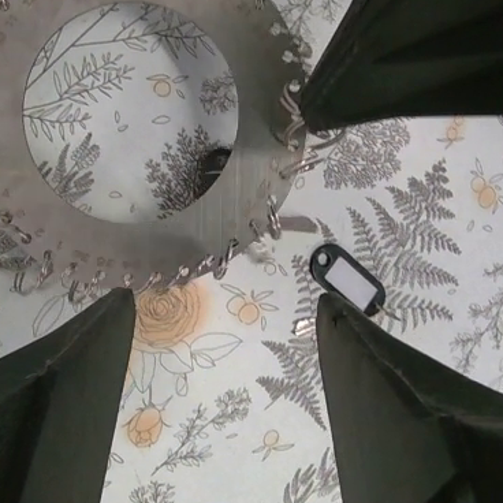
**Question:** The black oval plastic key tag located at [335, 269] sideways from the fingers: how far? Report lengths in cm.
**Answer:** From here, 5.7 cm right.

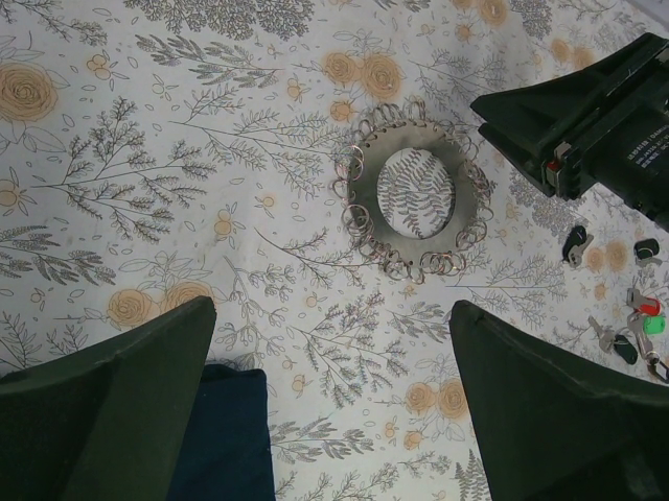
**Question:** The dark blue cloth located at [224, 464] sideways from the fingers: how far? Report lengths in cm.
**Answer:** From here, 7.5 cm left.

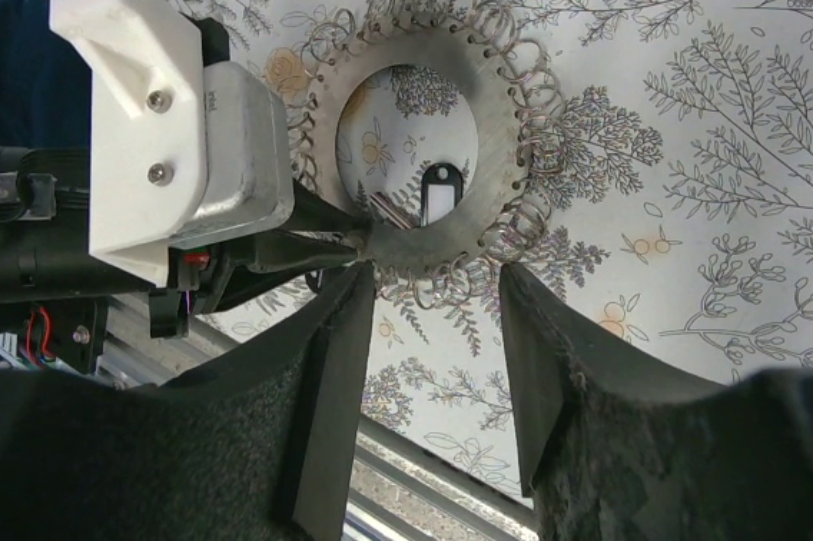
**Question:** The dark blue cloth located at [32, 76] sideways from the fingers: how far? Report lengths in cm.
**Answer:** From here, 28.5 cm left.

